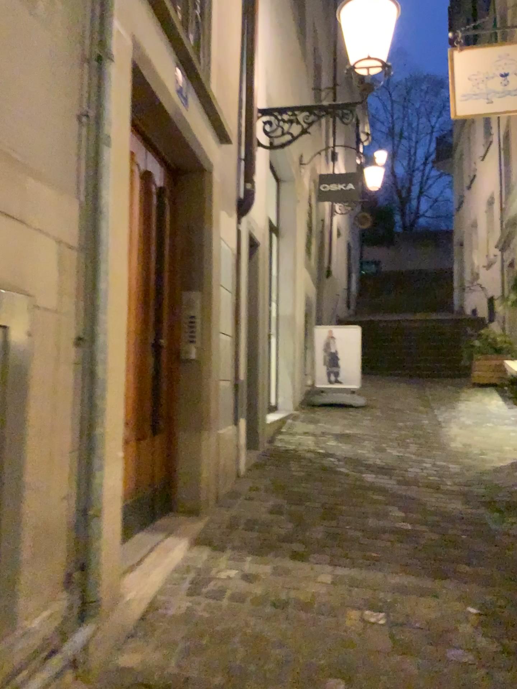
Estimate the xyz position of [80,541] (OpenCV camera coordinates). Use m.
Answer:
(-0.56, 0.64, 1.81)

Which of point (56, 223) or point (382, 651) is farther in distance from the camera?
point (382, 651)

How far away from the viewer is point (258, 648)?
82.0 inches

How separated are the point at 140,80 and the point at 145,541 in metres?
2.15

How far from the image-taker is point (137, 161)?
2.88m

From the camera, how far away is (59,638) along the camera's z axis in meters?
1.64

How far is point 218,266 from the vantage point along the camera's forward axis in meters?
3.76

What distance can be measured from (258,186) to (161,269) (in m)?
1.82

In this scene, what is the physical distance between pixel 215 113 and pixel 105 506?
106 inches

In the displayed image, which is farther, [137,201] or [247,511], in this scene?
[247,511]

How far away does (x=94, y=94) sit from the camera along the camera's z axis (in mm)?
1916

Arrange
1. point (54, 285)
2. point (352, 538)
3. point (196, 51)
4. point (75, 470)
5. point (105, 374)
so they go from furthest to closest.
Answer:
point (196, 51), point (352, 538), point (105, 374), point (75, 470), point (54, 285)

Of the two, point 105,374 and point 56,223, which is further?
point 105,374

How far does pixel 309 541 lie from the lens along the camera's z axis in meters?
3.09

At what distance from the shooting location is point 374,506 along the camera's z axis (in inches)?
146

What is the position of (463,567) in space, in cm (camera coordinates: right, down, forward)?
(101, 113, 281)

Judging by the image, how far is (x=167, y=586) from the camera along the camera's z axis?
2512 millimetres

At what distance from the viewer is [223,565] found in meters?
2.75

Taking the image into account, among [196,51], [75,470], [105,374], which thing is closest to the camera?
[75,470]

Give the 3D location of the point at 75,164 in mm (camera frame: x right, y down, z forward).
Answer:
(-574, -546, 1811)

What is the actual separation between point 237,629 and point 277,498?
163 centimetres

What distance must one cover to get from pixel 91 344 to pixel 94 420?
0.25 m

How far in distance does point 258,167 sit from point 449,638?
12.1 ft
